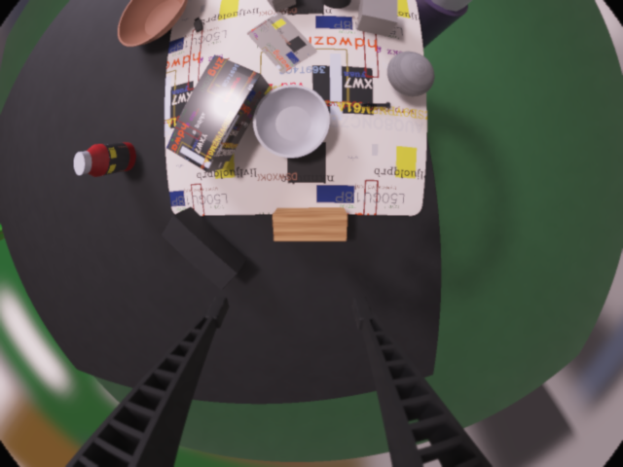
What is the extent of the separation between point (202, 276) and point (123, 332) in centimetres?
35.8

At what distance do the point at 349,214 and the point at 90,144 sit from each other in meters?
0.476

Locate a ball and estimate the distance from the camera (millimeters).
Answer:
(410, 74), 188 millimeters

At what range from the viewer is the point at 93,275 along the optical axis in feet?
1.175

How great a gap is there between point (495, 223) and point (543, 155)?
0.670m

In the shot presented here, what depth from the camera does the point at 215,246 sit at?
281mm

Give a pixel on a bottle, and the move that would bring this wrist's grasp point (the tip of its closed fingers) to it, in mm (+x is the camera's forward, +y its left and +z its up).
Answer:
[105,159], offset (94, 262, 136)

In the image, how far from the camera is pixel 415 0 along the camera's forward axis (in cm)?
18.4

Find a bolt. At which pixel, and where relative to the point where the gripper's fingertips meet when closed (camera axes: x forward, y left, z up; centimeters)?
(377,105), offset (12.6, -9.1, 19.1)

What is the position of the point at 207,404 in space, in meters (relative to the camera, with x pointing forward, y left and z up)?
(1.899, 1.144, -1.885)

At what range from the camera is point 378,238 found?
309mm

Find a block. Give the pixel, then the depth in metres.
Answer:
[310, 224], 0.269 metres

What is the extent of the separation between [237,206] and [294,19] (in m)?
0.267

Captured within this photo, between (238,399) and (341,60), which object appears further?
(238,399)

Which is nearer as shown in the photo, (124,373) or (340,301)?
(340,301)

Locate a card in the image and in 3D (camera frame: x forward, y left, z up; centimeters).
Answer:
(281,42), at (22.1, 3.7, 24.0)

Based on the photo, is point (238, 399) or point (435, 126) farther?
point (435, 126)

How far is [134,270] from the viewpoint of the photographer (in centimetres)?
34.4

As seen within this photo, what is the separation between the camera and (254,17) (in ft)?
0.677

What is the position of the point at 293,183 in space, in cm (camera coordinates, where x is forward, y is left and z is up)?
(28.5, 2.2, 6.3)

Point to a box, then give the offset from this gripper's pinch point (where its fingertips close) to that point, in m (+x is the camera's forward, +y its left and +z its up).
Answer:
[217,114], offset (0.088, 0.086, 0.160)

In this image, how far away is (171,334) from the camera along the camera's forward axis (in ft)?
1.289

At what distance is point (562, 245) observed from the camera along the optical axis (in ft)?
3.834
